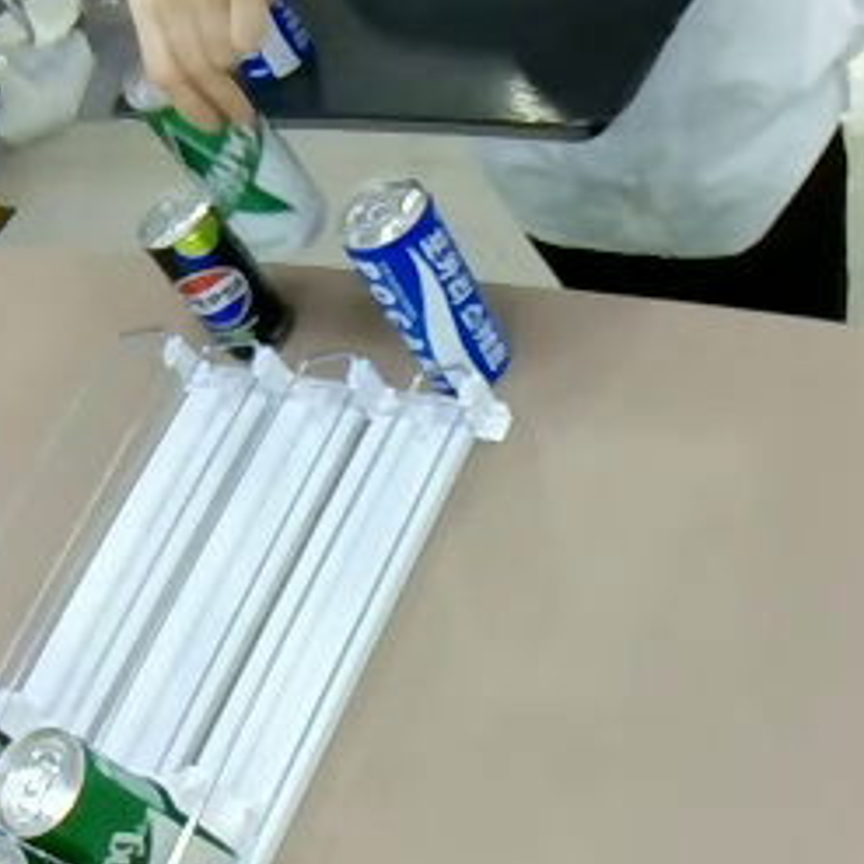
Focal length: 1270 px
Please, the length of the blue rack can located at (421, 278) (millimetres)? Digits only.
118

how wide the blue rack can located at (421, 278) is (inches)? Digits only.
2.0

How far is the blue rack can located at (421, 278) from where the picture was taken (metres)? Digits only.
0.645

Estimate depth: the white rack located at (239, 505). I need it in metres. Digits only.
0.740

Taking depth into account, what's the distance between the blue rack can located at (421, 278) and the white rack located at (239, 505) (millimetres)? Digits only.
182

